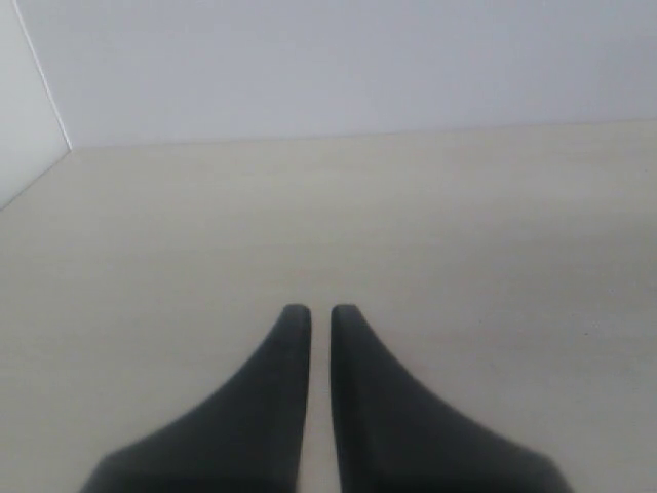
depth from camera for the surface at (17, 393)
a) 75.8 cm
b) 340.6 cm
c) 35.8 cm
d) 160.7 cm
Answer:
c) 35.8 cm
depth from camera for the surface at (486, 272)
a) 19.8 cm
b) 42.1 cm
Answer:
b) 42.1 cm
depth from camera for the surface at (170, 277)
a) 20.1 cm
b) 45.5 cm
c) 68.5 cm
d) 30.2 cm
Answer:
b) 45.5 cm
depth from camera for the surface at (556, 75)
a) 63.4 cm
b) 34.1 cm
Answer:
a) 63.4 cm
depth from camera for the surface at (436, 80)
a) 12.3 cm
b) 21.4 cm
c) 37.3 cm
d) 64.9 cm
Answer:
d) 64.9 cm
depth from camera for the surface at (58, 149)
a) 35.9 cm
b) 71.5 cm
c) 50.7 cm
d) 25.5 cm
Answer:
b) 71.5 cm
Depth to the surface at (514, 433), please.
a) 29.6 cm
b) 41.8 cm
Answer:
a) 29.6 cm
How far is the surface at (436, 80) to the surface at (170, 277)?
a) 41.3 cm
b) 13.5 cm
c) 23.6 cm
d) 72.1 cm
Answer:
a) 41.3 cm
